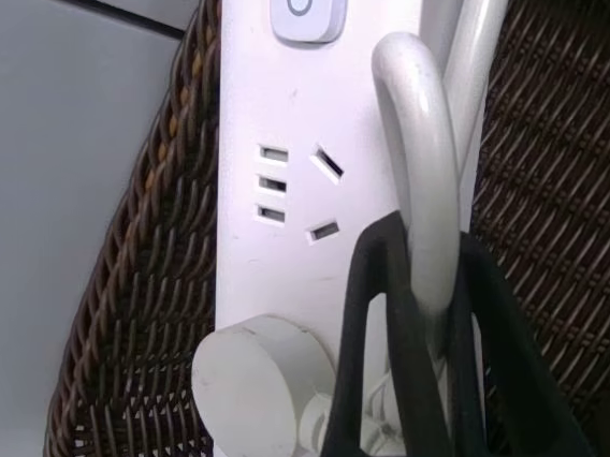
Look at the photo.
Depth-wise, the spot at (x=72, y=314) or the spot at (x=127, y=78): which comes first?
It's the spot at (x=127, y=78).
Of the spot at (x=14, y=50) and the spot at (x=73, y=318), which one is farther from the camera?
I think the spot at (x=73, y=318).
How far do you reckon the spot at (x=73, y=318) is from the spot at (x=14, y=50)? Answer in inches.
Best guess: 4.1 inches.
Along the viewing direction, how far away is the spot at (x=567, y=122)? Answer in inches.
Depth: 9.9 inches.
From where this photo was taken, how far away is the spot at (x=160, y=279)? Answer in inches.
Depth: 10.0 inches.
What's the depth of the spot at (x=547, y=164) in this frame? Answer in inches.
About 10.0 inches from the camera.
